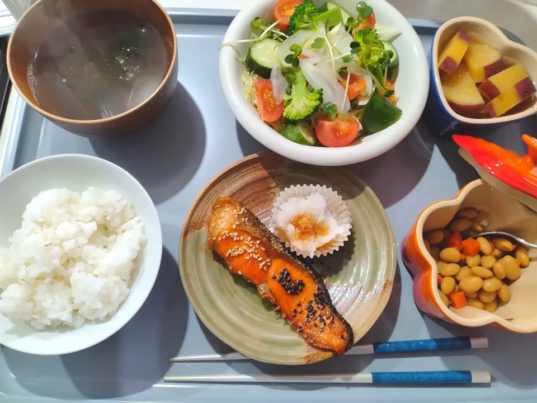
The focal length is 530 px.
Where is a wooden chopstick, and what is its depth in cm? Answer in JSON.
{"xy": [340, 377], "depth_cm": 35.8}
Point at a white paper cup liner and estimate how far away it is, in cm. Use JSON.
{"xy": [331, 206], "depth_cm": 37.2}
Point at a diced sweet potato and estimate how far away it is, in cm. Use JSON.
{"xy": [462, 92], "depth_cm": 37.8}
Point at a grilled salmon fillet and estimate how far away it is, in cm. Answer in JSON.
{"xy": [278, 276], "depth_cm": 35.1}
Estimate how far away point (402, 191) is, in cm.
39.7
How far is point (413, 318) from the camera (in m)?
0.38
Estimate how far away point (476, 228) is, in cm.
37.4
